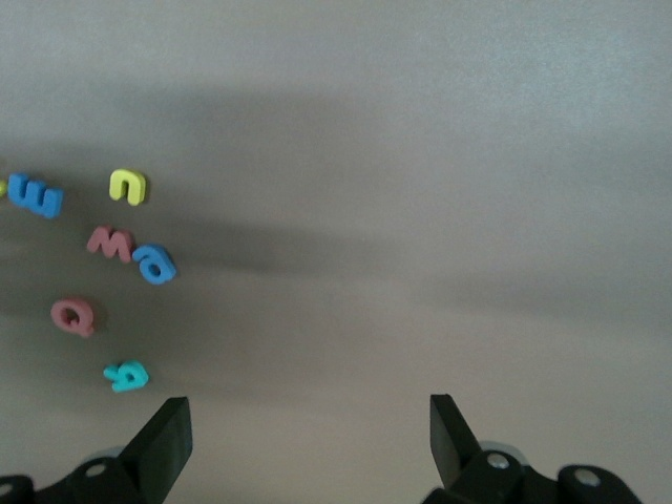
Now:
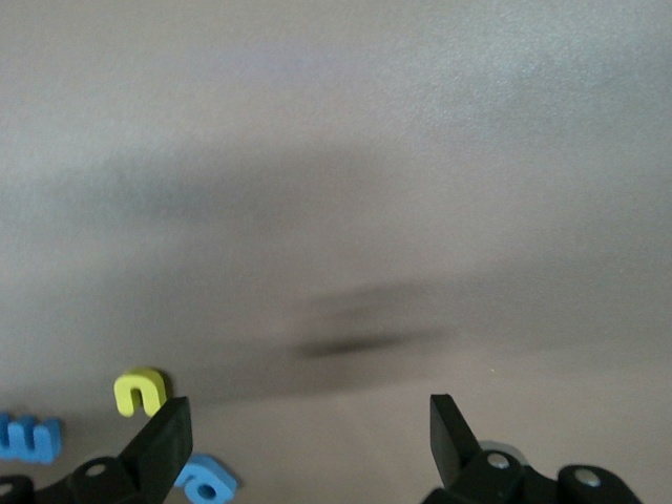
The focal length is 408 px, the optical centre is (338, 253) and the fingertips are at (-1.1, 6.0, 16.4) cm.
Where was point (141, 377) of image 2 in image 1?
[131, 174]
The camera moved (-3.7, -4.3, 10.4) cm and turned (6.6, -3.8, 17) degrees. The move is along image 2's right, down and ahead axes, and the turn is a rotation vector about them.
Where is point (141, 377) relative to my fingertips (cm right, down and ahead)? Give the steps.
Same point in image 1: (131, 174)
Lens distortion: small
Without the rotation = (131, 174) rotated by (-6.6, 3.8, -17) degrees = (158, 280)
Parallax in y = 280 - 377 = -97 px
Pixels from centre = 280 - 253 = 27 px
Depth = (focal length · move down - pixels from centre · move ahead) / parallax = (408 · (-4.3) - 27 · 10.4) / (-97) = (-1754.4 - 280.8) / (-97) = -2035.2 / (-97) = 21.0 cm
Right of the camera = (x - centre x) · depth / focal length = (141 - 338) · 21.0 / 408 = -10.1 cm
Down from the camera = (y - centre y) · depth / focal length = (377 - 253) · 21.0 / 408 = 6.4 cm
Offset = (right, down, depth) - fingertips = (-10.1, 6.4, 21.0) - (-1.1, 6.0, 16.4) = (-9.0, 0.4, 4.6) cm
Between the fingers? no
